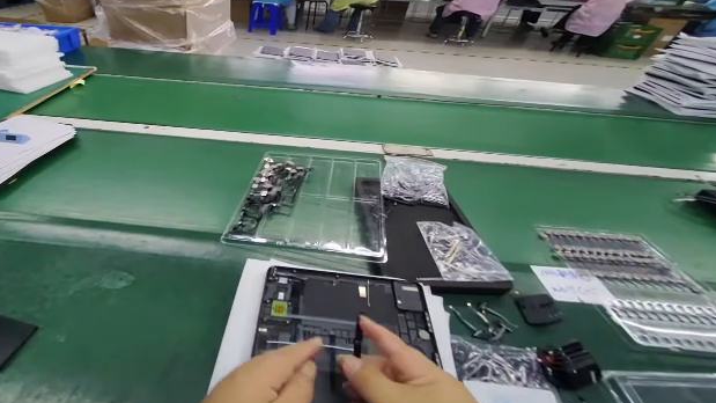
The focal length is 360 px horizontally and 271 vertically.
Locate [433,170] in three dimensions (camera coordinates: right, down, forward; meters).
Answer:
(0.137, -0.082, 0.718)

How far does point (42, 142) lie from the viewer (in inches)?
21.78

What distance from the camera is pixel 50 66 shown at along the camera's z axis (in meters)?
0.71

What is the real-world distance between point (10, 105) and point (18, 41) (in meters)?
0.27

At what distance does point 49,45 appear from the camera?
2.351 ft

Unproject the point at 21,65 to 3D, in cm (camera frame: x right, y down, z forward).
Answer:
(-81.9, -41.8, 66.2)

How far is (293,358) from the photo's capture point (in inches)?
11.97

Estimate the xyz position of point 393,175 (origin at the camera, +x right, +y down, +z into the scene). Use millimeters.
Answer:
(61, -66, 679)

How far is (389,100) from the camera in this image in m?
0.98

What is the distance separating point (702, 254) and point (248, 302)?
2.452 feet

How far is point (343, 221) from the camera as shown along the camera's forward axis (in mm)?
576

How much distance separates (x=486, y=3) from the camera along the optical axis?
148.08 inches

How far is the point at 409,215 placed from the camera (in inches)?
24.02

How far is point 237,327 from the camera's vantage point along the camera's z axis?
15.05 inches
